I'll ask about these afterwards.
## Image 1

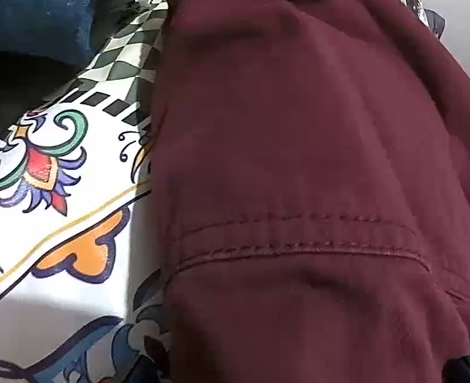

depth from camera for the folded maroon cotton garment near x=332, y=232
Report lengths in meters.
~0.086 meters
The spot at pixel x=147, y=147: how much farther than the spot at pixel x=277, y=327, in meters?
~0.056 meters
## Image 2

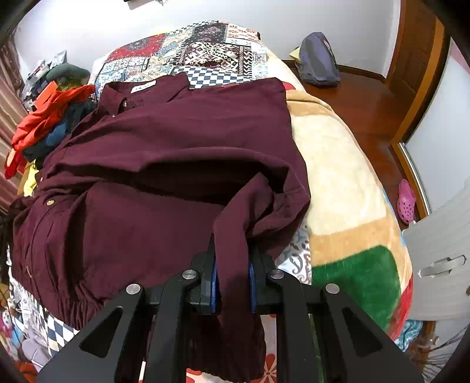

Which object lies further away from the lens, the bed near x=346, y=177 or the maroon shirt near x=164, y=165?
the bed
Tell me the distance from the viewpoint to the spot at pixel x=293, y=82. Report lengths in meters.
~0.423 meters
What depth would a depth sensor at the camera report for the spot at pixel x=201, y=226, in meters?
~0.157 meters
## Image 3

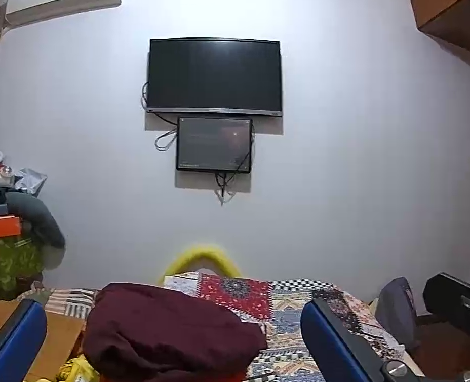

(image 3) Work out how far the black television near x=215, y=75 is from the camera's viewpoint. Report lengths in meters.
~1.603 meters
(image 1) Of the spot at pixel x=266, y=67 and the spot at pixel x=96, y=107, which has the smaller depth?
the spot at pixel x=266, y=67
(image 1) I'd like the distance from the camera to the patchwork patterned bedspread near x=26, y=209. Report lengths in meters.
~0.106 meters
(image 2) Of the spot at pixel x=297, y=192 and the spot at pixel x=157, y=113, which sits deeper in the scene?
the spot at pixel x=157, y=113
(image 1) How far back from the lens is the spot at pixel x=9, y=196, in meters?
~0.106 meters
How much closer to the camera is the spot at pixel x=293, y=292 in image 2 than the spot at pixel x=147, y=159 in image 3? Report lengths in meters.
1.608 meters
